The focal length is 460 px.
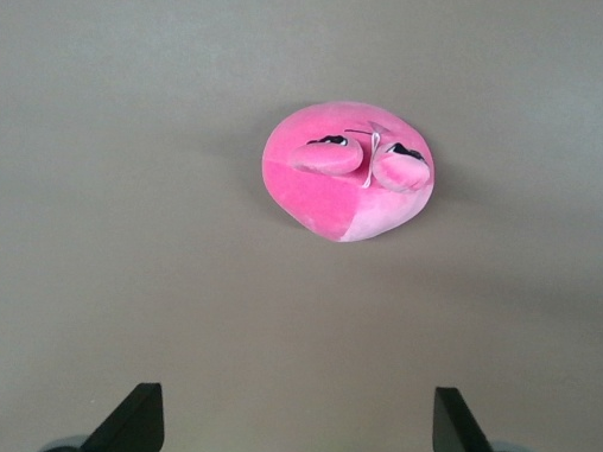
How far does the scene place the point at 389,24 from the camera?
1.760ft

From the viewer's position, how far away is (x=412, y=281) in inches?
23.45

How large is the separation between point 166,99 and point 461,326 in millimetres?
481

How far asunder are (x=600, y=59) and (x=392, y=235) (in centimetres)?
31.4

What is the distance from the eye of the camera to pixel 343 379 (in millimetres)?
637

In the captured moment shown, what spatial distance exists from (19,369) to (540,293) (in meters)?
0.75

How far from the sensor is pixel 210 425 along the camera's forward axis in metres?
0.68

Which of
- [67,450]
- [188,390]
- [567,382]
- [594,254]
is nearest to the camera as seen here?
[67,450]

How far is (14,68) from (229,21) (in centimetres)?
28.3

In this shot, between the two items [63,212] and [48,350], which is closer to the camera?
[63,212]

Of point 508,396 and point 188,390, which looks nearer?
point 508,396

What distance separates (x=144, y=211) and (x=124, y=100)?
0.468 ft

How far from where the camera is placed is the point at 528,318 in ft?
1.92

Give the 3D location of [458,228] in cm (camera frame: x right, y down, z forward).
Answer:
(20.0, 0.3, 57.4)

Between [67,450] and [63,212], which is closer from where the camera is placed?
[67,450]

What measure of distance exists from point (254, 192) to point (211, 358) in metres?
0.25

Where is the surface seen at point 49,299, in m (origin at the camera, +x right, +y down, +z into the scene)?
(-0.358, 0.105, 0.667)

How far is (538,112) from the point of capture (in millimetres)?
534

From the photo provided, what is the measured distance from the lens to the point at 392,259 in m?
0.59

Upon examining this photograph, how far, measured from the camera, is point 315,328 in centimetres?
62.6

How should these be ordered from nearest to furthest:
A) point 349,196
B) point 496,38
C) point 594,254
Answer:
point 349,196
point 496,38
point 594,254

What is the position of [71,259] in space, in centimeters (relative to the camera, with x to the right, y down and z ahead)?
(-31.6, 4.6, 65.0)

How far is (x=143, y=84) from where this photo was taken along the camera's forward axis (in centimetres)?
58.8
